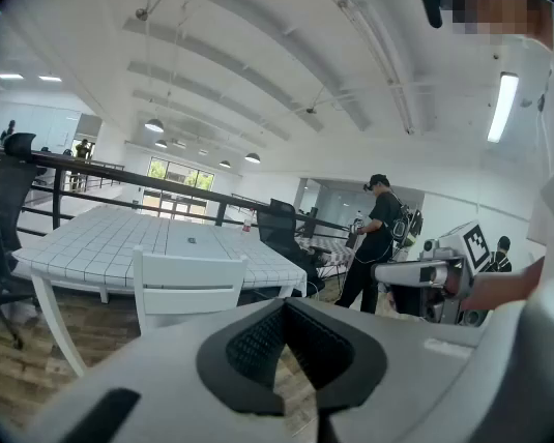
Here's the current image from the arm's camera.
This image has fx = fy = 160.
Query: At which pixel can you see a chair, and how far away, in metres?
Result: <187, 283>, 0.46 m
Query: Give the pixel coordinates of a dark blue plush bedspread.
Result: No dark blue plush bedspread in view, so I can't say.
